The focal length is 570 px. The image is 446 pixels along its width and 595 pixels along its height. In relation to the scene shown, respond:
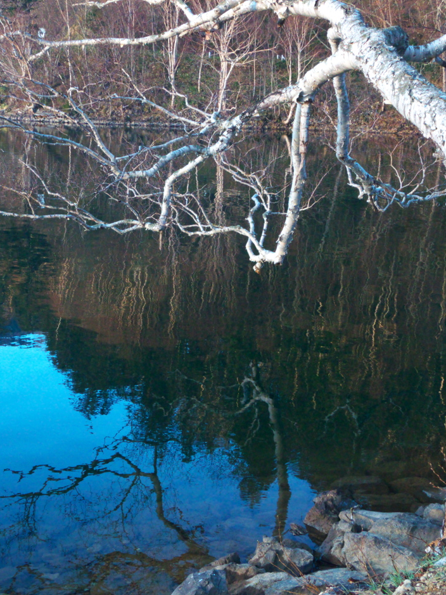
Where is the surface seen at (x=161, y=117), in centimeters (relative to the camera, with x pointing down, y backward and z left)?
(-1204, -3763, 409)

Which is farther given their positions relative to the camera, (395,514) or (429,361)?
(429,361)

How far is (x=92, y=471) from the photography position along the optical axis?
20.6 feet

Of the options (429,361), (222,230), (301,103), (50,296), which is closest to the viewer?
(301,103)

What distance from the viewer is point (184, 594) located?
375 cm

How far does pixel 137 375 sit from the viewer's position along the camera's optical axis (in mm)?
8291

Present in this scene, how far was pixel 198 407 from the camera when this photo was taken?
7647 millimetres

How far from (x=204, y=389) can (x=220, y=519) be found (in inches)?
105

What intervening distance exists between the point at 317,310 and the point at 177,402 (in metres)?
4.16

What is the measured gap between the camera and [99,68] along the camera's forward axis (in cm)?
2036

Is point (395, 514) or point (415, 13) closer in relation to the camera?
point (395, 514)

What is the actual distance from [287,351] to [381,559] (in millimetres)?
5100

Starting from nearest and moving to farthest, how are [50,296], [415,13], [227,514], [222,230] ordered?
[222,230], [227,514], [50,296], [415,13]

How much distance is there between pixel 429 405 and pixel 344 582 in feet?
15.7

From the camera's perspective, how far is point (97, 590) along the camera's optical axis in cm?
454

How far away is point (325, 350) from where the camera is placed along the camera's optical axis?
9.39 m

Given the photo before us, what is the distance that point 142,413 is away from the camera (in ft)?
24.3

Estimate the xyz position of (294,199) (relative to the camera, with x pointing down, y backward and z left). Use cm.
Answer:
(-63, -367, -46)

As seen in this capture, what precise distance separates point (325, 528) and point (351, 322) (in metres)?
5.50

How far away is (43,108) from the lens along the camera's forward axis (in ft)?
15.1

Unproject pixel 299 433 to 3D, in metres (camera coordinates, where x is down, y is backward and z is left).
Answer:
(1.72, -7.18, -0.96)

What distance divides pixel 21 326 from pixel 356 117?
3077 centimetres

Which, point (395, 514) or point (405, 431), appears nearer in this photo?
point (395, 514)
